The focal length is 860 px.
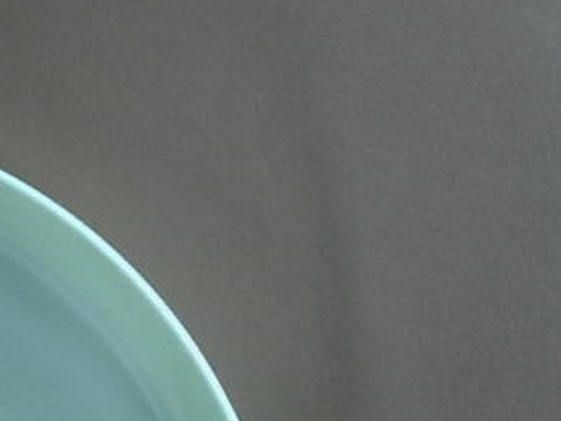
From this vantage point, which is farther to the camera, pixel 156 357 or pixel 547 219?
pixel 547 219

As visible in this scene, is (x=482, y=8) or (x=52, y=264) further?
(x=482, y=8)

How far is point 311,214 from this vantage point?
17.0cm

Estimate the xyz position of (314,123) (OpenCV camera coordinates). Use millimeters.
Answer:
(7, -17, 172)

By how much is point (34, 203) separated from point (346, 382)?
0.068m

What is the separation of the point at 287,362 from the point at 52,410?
45 millimetres

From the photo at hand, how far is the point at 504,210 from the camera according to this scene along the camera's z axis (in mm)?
175

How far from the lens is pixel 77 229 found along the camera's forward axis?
5.92 inches

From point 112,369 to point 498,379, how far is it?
73mm

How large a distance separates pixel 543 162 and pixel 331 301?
5.0 centimetres

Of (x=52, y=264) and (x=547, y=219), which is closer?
(x=52, y=264)

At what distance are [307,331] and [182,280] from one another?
0.084ft

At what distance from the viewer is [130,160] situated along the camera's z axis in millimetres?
168

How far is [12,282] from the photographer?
0.155 m

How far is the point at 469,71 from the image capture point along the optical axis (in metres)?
0.177

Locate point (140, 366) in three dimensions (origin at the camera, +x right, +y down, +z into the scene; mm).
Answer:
(-25, 28, 154)

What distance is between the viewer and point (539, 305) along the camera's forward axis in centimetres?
17.3

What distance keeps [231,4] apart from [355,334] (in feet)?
0.229

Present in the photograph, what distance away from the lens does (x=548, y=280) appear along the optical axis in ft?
0.571

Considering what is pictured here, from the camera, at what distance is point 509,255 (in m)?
0.174

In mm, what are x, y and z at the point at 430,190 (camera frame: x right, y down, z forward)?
(29, -4, 173)
